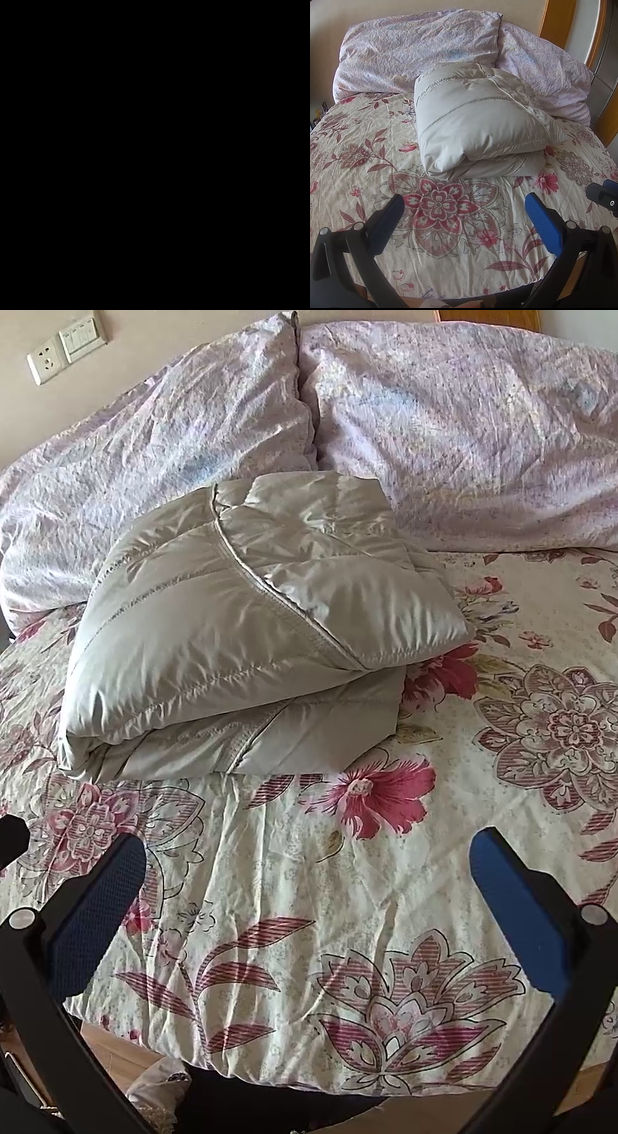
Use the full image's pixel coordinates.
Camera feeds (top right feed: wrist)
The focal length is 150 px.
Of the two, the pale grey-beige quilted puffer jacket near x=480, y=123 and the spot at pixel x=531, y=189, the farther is the spot at pixel x=531, y=189.
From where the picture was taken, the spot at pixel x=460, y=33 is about 35.9 cm away.
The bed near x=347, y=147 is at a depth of 24.6 cm.
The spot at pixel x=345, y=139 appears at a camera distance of 25.9 cm.
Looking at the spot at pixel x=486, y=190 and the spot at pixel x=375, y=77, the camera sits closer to the spot at pixel x=486, y=190.
